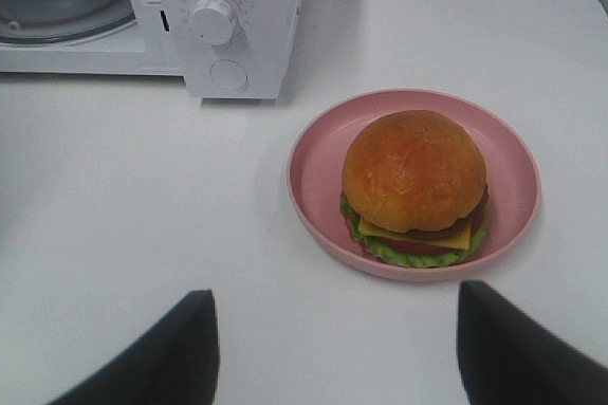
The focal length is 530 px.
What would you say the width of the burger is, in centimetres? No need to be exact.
10
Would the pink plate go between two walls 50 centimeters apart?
Yes
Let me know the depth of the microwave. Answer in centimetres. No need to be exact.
44
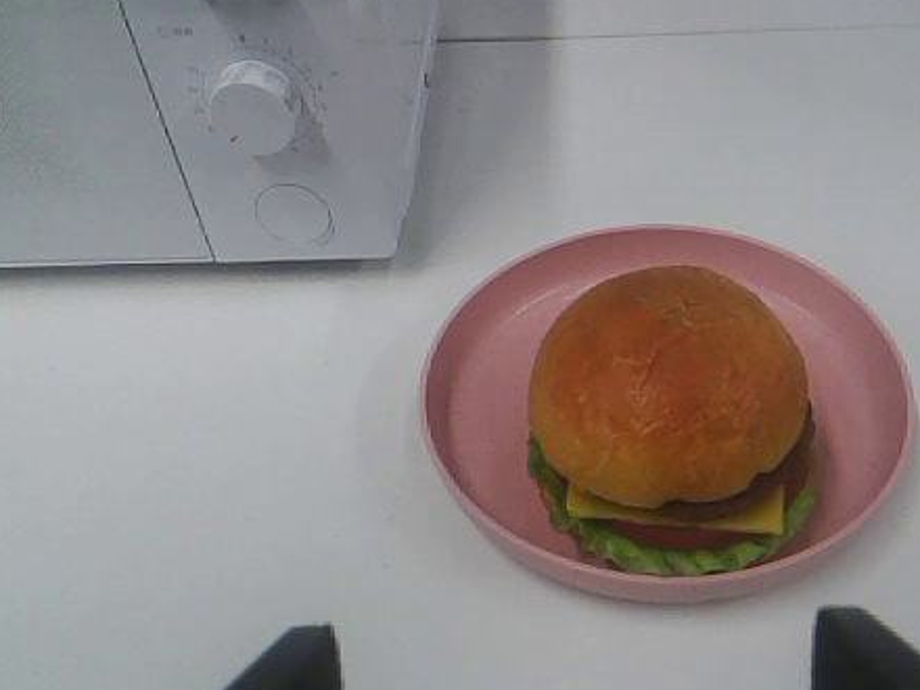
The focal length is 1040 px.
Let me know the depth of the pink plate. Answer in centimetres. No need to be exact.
48
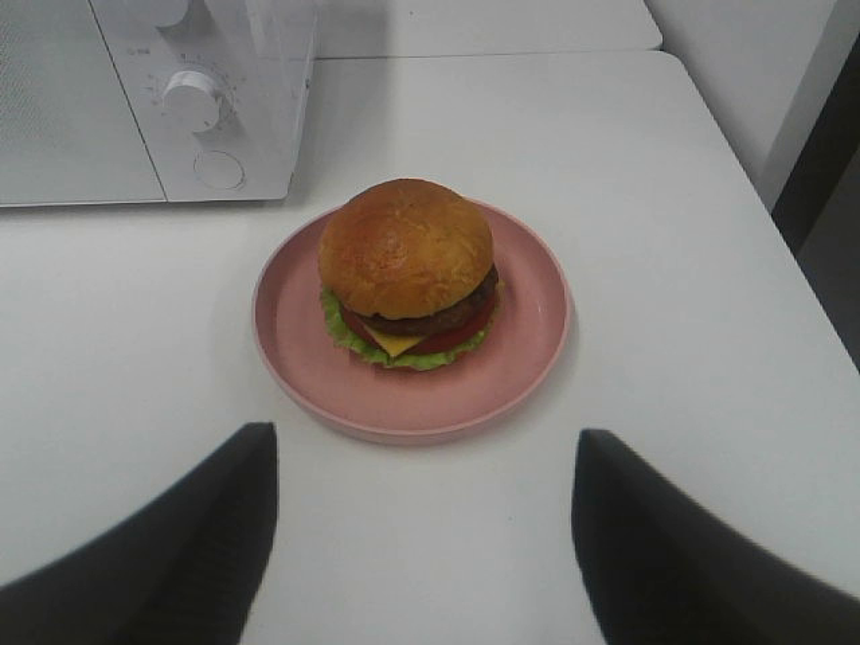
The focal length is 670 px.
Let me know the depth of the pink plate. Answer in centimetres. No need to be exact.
41
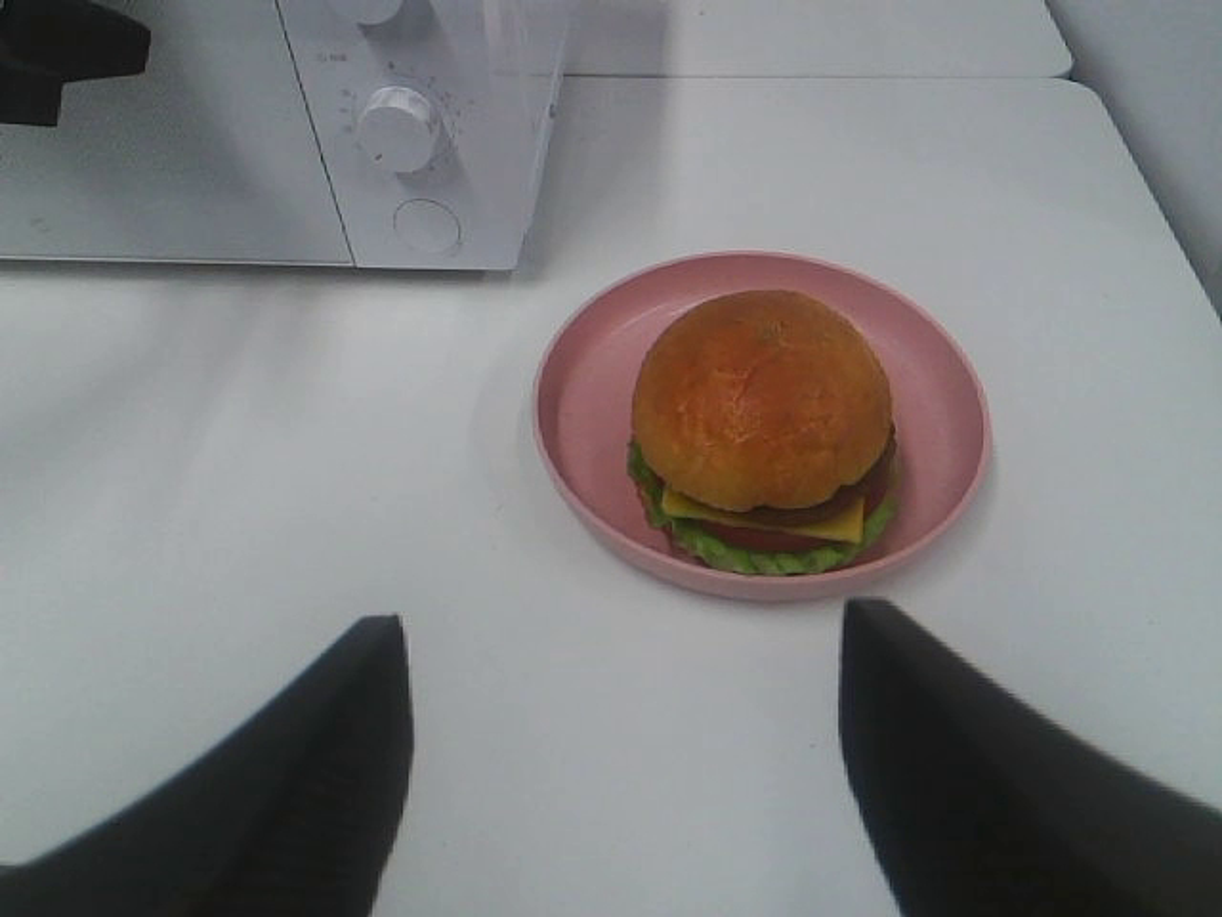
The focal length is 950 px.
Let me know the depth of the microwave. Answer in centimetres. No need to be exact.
47
